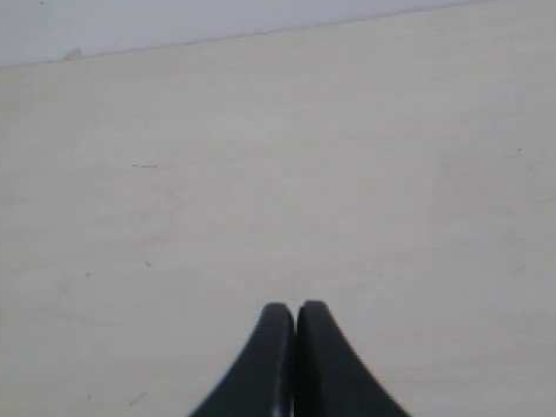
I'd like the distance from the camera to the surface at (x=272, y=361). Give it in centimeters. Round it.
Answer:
9 centimeters
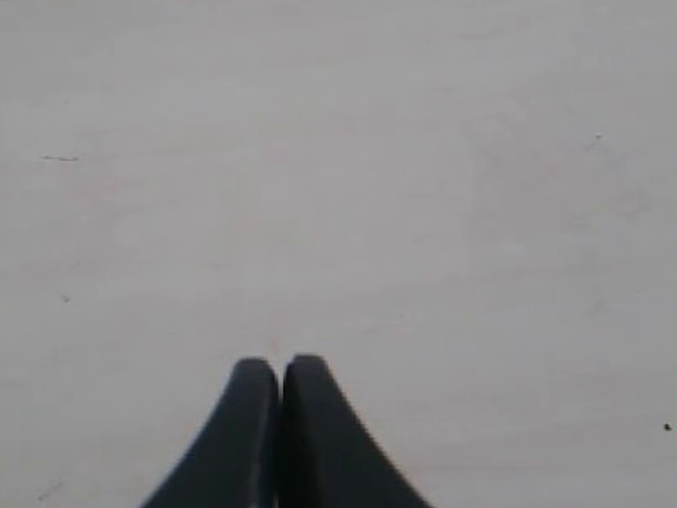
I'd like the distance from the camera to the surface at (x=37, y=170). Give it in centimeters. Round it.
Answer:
45 centimeters
